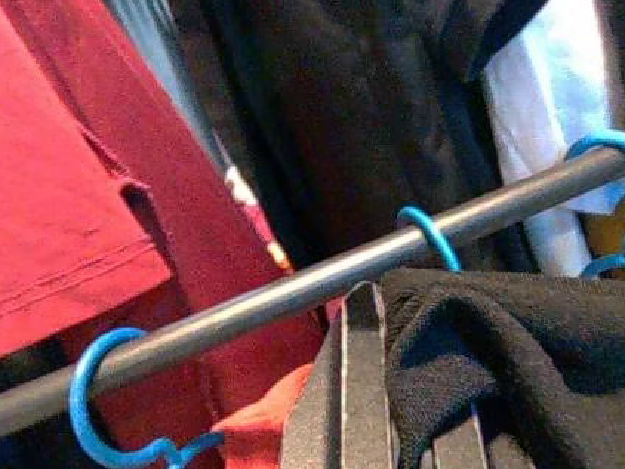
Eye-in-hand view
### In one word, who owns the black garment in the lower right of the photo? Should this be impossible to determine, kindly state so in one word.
Indeterminable

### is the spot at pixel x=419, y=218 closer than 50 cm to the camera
Yes.

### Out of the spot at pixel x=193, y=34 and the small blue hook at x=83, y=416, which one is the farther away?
The spot at pixel x=193, y=34.

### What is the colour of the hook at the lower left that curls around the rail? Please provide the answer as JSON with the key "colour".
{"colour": "blue"}

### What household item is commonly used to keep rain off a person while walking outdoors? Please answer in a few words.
An umbrella

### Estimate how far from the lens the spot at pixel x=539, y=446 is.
7.0 cm.

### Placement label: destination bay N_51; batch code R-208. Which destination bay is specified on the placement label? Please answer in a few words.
Bay N_51

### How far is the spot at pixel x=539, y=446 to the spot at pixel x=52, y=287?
24.0 cm.

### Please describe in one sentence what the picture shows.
The picture shows a close, tilted view of garments hanging from a metal rail, with more clothing behind it.

